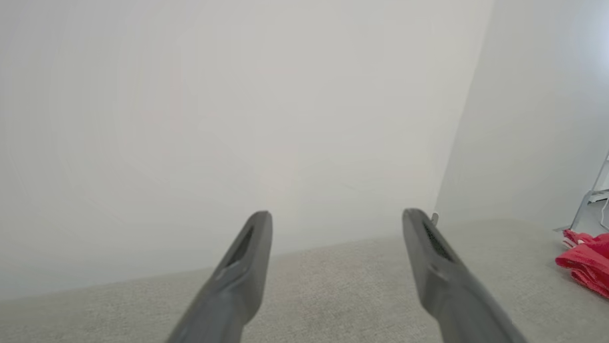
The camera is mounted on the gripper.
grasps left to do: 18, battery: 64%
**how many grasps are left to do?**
there are 18 grasps left to do.

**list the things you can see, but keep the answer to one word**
fabric

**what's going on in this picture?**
a two-fingered gripper is held open over a plain grey surface by pale walls, with some red fabric and a bit of metal frame off to the right.

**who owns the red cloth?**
i can't tell who owns it from a photo.

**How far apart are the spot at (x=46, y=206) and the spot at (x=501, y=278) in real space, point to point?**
About 52.8 centimeters.

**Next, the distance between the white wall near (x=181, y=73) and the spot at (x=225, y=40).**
About 6.7 centimeters.

